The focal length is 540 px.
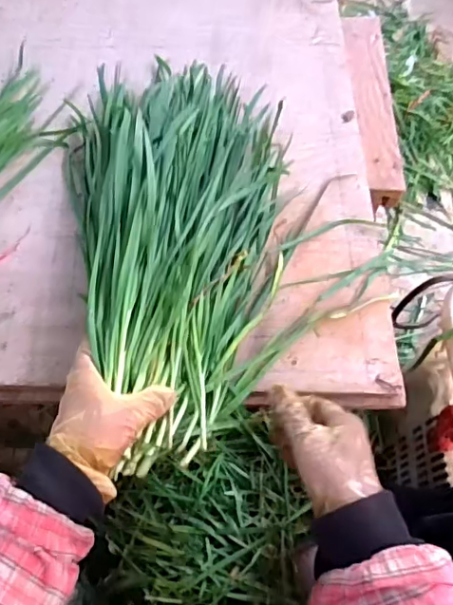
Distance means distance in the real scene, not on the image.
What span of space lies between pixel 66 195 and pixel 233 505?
0.43 metres

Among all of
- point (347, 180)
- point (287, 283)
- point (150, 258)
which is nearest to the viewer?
point (150, 258)

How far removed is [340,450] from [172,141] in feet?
1.13

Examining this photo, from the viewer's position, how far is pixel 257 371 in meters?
0.50

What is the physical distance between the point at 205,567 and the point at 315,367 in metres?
0.31

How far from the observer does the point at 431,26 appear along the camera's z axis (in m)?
1.37

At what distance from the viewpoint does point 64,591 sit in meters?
0.33

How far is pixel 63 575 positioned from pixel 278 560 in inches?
15.33

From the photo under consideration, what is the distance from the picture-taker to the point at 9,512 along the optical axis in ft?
1.01

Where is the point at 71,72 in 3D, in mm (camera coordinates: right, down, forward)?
(-195, -286, 671)

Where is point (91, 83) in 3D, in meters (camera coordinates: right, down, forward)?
(-0.170, -0.273, 0.673)

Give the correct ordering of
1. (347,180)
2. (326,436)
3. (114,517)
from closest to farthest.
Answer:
(326,436) < (347,180) < (114,517)

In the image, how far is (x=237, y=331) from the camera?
510mm

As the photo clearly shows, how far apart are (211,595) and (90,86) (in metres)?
0.64

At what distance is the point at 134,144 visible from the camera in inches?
21.33

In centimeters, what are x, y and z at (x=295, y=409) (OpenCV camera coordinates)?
(5.3, 8.5, 42.7)

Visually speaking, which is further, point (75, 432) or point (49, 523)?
point (75, 432)

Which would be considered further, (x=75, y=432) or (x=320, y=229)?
(x=320, y=229)

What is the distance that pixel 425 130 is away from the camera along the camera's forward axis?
1153 millimetres

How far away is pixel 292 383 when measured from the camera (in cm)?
50.2

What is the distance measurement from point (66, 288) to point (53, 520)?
0.26 metres

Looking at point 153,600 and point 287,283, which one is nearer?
point 287,283

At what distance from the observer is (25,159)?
596 mm
